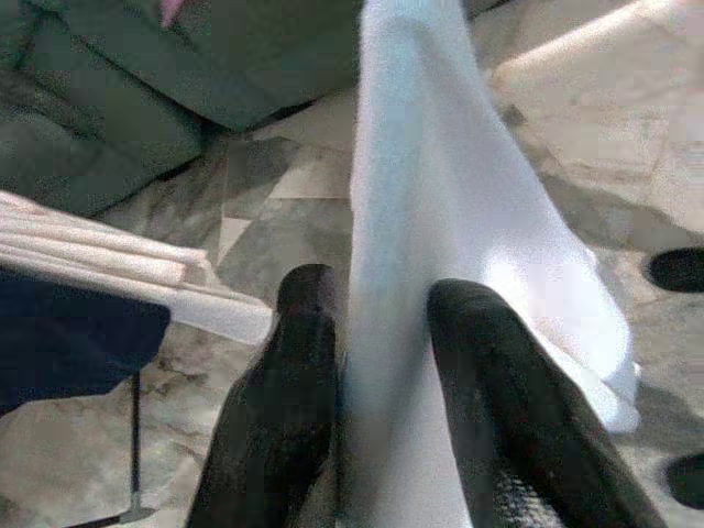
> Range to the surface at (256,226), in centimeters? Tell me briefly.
Seen from the camera, the surface at (256,226) lies at a depth of 104.6 centimetres.
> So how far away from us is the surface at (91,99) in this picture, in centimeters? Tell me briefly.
The camera is separated from the surface at (91,99) by 95.3 centimetres.
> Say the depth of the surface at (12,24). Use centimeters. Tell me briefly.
The surface at (12,24) has a depth from the camera of 81.6 centimetres.
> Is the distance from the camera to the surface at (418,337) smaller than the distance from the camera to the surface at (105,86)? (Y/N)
Y
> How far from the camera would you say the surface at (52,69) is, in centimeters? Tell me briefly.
Looking through the camera, the surface at (52,69) is about 88.8 centimetres away.
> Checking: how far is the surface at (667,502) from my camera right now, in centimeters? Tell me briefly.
Looking through the camera, the surface at (667,502) is about 57.5 centimetres away.
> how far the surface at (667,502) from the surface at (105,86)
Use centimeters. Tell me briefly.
Taking depth into account, the surface at (667,502) and the surface at (105,86) are 122.1 centimetres apart.
